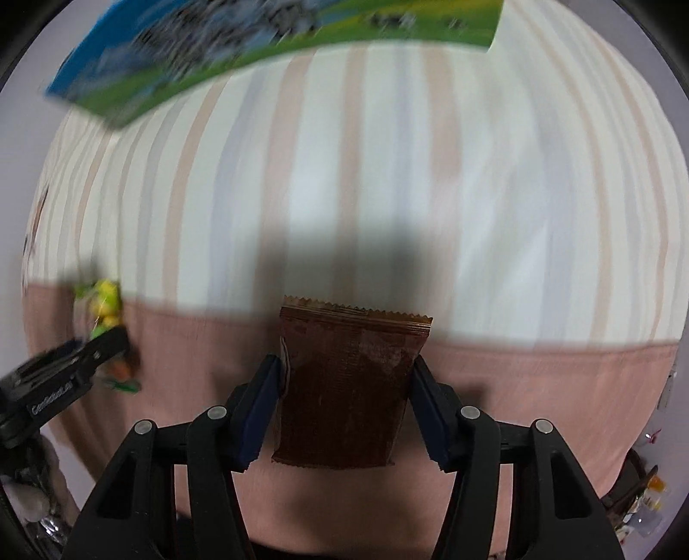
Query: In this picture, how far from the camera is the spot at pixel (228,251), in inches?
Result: 5.2 inches.
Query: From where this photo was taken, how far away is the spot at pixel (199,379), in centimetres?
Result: I'd say 13.8 centimetres.
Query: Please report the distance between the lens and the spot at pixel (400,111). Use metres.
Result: About 0.109 metres from the camera.
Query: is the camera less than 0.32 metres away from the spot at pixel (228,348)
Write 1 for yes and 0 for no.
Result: 1
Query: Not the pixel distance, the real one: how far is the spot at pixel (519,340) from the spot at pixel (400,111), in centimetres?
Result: My estimate is 12.8 centimetres.
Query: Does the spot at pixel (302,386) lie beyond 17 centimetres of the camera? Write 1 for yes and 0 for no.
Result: 0
